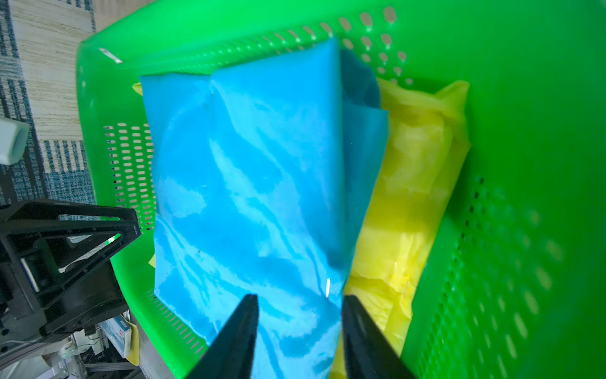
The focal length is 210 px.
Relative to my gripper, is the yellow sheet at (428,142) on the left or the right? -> right
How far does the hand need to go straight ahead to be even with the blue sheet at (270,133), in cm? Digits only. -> 5.0
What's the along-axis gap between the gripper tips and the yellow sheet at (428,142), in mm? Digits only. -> 44
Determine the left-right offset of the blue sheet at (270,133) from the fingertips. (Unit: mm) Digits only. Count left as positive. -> 17
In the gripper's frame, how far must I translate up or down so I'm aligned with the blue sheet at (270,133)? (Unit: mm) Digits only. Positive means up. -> 62
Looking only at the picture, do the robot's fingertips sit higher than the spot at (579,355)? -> yes
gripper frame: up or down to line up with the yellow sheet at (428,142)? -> up
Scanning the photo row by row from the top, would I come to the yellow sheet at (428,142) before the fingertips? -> yes
